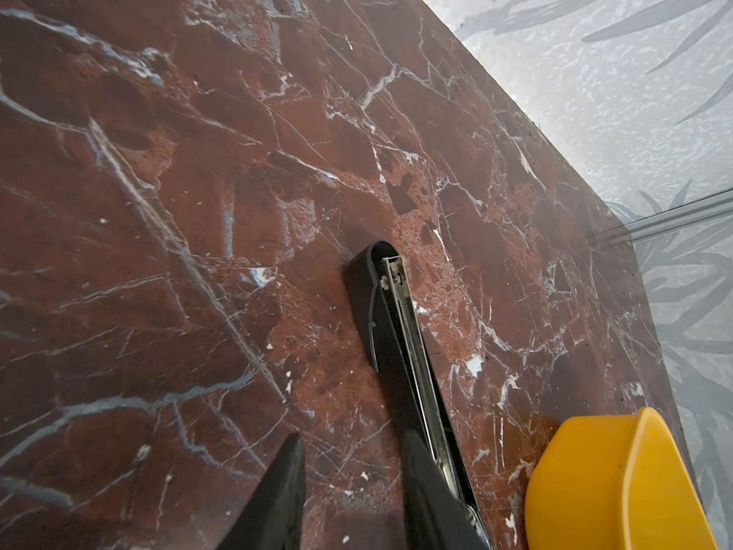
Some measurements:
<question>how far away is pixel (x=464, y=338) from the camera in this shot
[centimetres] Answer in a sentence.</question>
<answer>The distance from the camera to pixel (x=464, y=338) is 24.0 centimetres.</answer>
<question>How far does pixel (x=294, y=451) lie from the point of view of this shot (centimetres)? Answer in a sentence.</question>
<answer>From where the picture was taken, pixel (x=294, y=451) is about 8.4 centimetres away.</answer>
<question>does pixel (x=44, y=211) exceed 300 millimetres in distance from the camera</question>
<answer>No</answer>
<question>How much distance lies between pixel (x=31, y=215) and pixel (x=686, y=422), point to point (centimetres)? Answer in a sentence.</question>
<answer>Measured in 3D, the distance from pixel (x=31, y=215) to pixel (x=686, y=422) is 89.1 centimetres.</answer>
